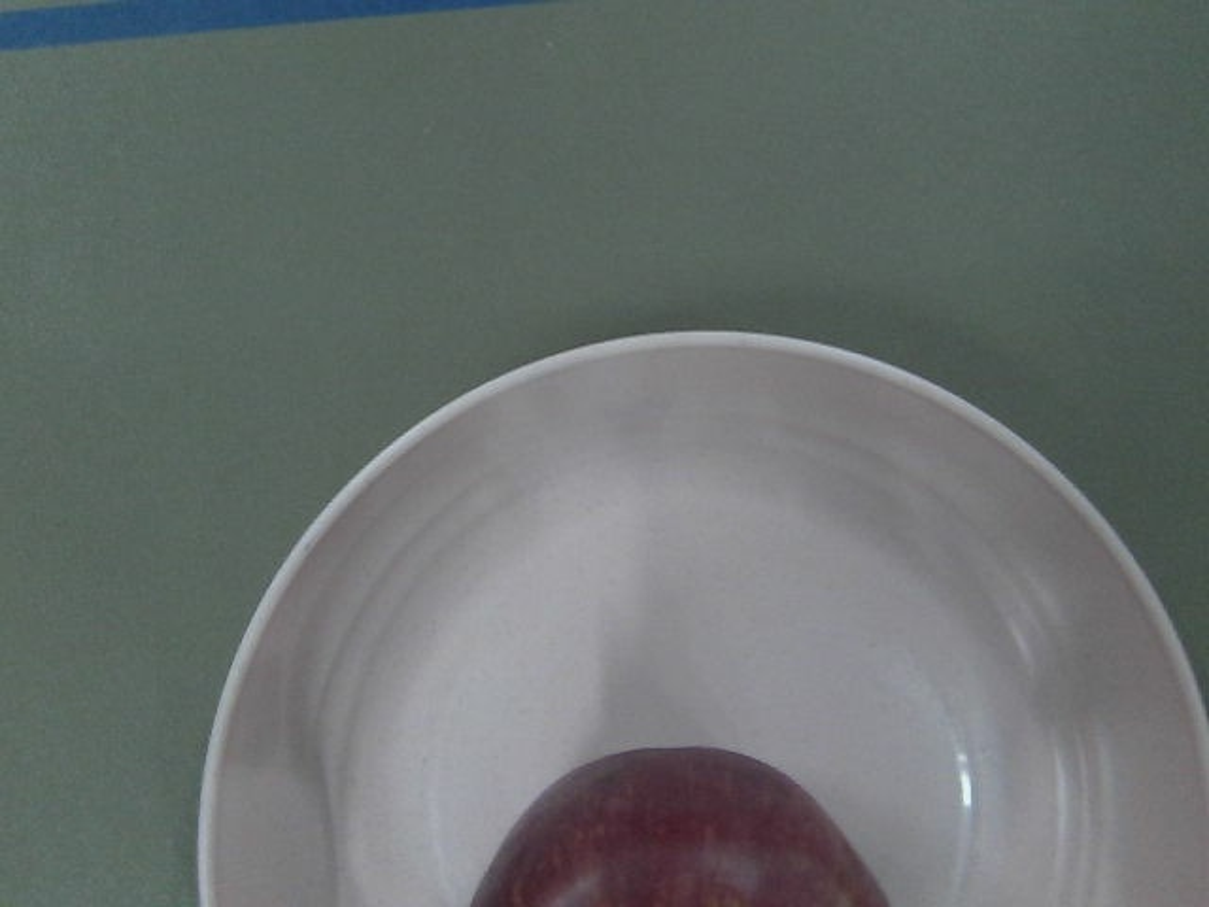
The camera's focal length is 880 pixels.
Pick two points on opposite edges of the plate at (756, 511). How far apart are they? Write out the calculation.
Real size ≈ 18.3 cm
Edges: (254, 619), (1168, 619)
Size in the image = 1168 - 254 = 914 px
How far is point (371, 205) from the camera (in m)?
0.21
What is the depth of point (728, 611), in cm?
19.7
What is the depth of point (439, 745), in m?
0.20
